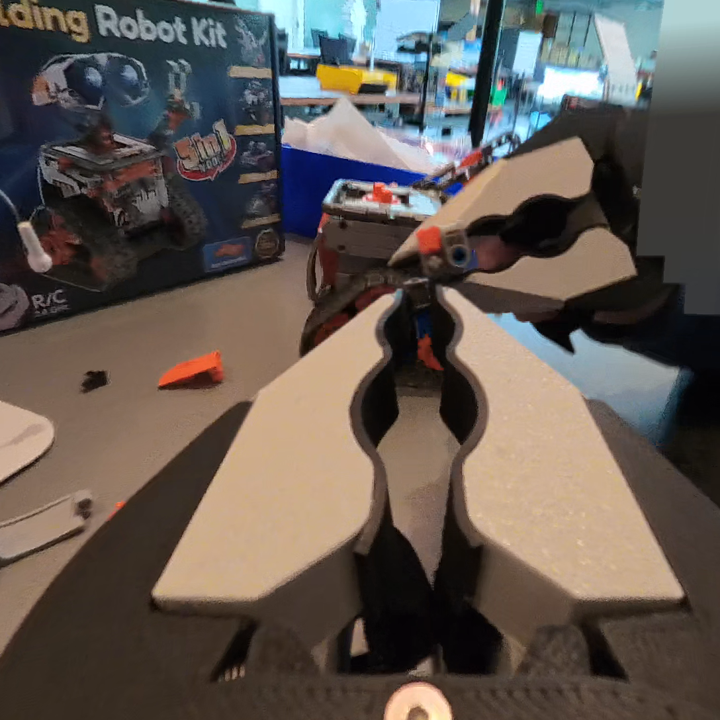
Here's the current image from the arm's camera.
Please tell me whether the point at (343, 81) or the point at (425, 597) is farther from the camera.
(a) the point at (343, 81)
(b) the point at (425, 597)
Answer: a
Tell me the distance from the camera to the point at (257, 359).
(a) 41.0 cm
(b) 21.0 cm
(c) 80.1 cm
(d) 156.5 cm
Answer: a
What's the distance to the point at (658, 649) from the camera position?
(a) 3.2 cm
(b) 5.5 cm
Answer: b
Camera-to-point at (128, 603) range?
(a) 4.3 cm
(b) 6.7 cm
(c) 2.7 cm
Answer: b
Is the point at (599, 358) more than 30 cm from where the picture was taken?
(a) Yes
(b) No
Answer: a
camera to the point at (236, 112) distance pls
(a) 48.6 cm
(b) 10.8 cm
(c) 17.8 cm
(d) 29.4 cm
Answer: a
